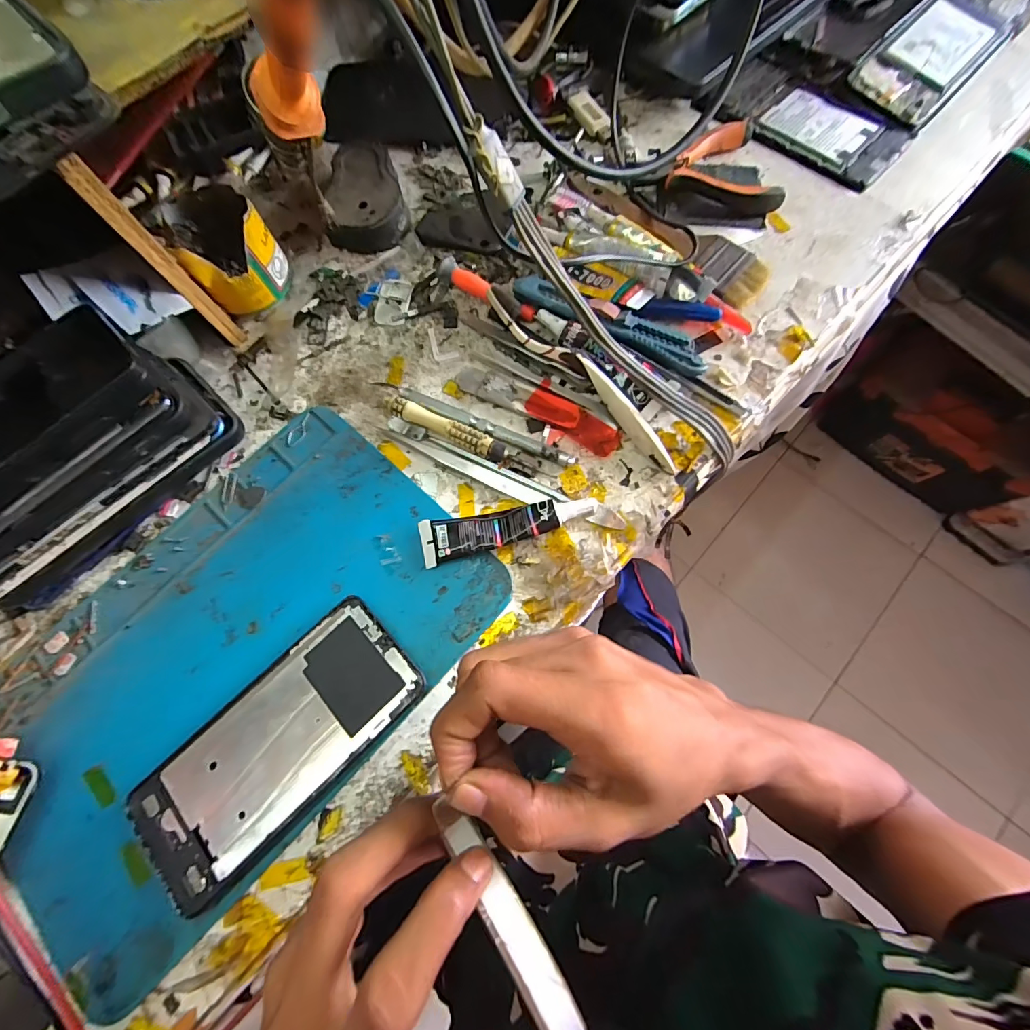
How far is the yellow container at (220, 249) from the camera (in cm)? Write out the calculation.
Opposite edges: (186, 192), (266, 310)
Actual size parallel to the image plane ≈ 10.4 cm
Size in the image = √((266 − 186)² + (310 − 192)²) = 143 px
Focal length ≈ 440 px
Distance from the camera = focal length × actual size / size in the image = 440 × 10.4 / 143 = 32.0 cm
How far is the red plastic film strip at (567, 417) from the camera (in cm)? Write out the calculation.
Opposite edges: (528, 395), (618, 448)
Actual size parallel to the image plane ≈ 7.1 cm
Size in the image = √((618 − 528)² + (448 − 395)²) = 104 px
Distance from the camera = focal length × actual size / size in the image = 440 × 7.1 / 104 = 30.0 cm
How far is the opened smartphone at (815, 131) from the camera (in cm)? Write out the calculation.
Opposite edges: (735, 84), (890, 164)
Actual size parallel to the image plane ≈ 14.7 cm
Size in the image = √((890 − 735)² + (164 − 84)²) = 174 px
Distance from the camera = focal length × actual size / size in the image = 440 × 14.7 / 174 = 37.2 cm
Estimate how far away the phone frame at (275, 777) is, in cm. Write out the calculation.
Opposite edges: (387, 634), (154, 867)
Actual size parallel to the image plane ≈ 18.4 cm
Size in the image = √((387 − 154)² + (867 − 634)²) = 330 px
Distance from the camera = focal length × actual size / size in the image = 440 × 18.4 / 330 = 24.5 cm
